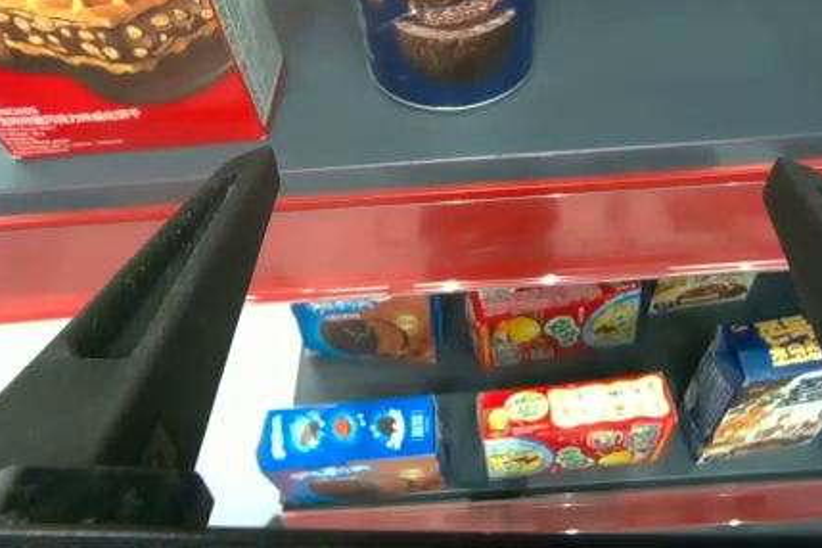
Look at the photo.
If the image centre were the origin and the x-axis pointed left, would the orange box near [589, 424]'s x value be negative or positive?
negative
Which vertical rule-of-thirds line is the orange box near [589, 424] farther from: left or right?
left
